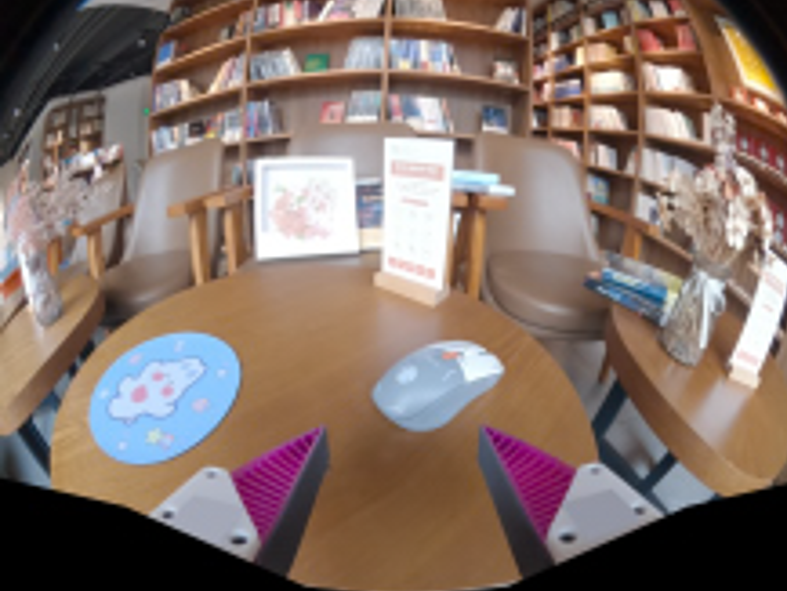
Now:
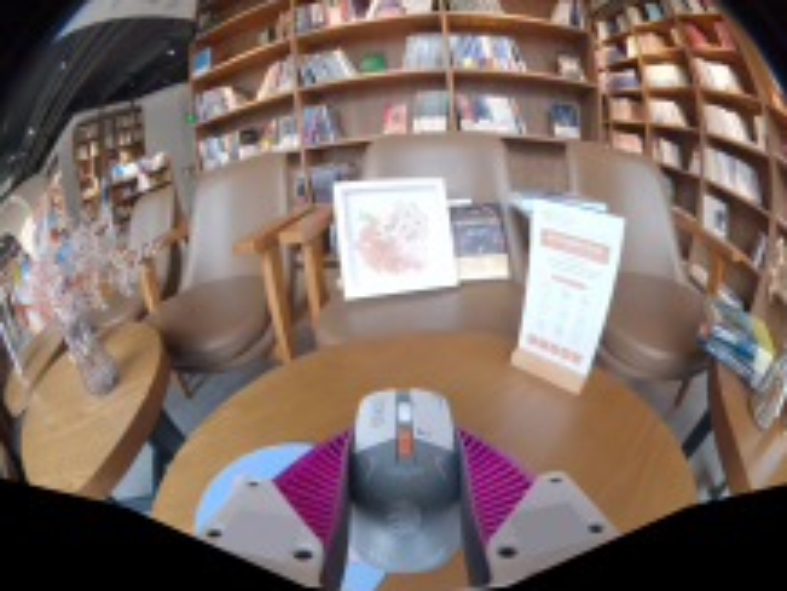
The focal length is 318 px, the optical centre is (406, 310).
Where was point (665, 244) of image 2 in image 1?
[577, 225]
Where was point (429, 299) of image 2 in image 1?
[330, 260]
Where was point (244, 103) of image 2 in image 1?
[197, 96]
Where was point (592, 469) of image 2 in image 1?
hidden
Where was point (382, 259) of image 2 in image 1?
[292, 226]
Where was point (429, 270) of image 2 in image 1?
[334, 237]
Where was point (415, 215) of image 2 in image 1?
[324, 190]
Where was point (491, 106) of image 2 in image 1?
[421, 106]
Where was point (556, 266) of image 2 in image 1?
[404, 190]
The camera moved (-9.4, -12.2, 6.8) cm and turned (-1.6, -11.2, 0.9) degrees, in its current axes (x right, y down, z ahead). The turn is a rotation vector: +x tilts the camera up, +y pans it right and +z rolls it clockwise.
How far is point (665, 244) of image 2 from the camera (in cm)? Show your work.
Match in image 1: (577, 225)
Lens distortion: too large to triangulate
Estimated depth ≈ 80.1 cm
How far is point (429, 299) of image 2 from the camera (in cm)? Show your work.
Match in image 1: (330, 260)
Lens distortion: small
With the camera's turn undone = (330, 260) rotated by (1.6, 11.2, -0.9) degrees = (393, 253)
Shift in y = 253 - 299 = -46 px
Pixels from centre = 253 - 310 = -57 px
Depth = (focal length × move down - pixels from centre × move ahead) / shift = (318 × (-12.2) - (-57) × 6.8) / (-46) = (-3879.6 - (-387.6)) / (-46) = -3492 / (-46) = 75.9 cm
